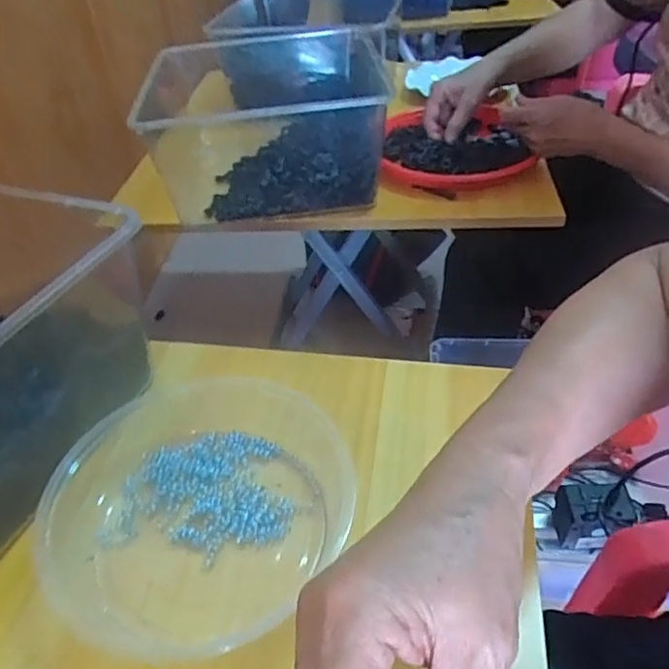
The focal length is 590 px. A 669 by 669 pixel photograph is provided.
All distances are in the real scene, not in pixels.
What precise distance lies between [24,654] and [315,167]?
0.595 m

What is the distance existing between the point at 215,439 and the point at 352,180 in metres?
0.405

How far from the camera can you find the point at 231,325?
4.605 feet

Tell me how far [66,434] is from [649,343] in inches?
14.77

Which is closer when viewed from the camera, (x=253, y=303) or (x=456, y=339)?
(x=456, y=339)

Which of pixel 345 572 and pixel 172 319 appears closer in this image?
pixel 345 572

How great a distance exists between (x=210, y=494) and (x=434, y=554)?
8.99 inches

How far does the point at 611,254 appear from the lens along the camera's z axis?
0.839 m

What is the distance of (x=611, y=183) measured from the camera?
73.6 centimetres

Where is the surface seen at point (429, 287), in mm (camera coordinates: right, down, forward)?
(211, -105, 1304)

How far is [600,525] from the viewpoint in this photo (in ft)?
2.098

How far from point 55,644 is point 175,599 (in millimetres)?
68

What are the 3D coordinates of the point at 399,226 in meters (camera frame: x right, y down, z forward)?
(0.082, -0.135, 0.730)

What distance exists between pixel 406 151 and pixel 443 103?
0.091 m

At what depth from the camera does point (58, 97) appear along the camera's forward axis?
3.752ft

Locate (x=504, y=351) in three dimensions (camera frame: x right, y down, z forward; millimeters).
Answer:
(219, 22, 755)

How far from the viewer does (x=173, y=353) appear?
509 mm

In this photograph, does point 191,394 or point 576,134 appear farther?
point 576,134

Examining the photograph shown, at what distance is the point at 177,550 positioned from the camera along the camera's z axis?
37.4cm

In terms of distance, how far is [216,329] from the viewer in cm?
140.9

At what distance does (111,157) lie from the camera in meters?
1.272

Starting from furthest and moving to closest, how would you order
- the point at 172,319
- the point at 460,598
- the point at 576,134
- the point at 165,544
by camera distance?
the point at 172,319, the point at 576,134, the point at 165,544, the point at 460,598

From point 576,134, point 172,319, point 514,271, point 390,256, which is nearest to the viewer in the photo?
point 576,134
